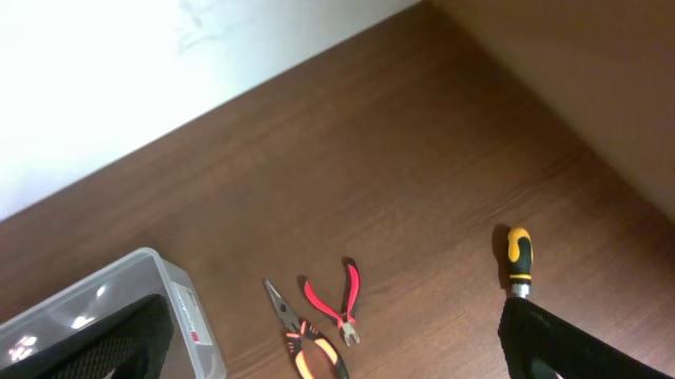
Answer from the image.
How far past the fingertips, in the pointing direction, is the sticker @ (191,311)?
24.3 cm more.
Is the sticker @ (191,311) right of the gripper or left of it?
The sticker @ (191,311)? left.
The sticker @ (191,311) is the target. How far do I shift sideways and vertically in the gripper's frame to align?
Move the gripper 17.6 cm to the left and 23.8 cm down.
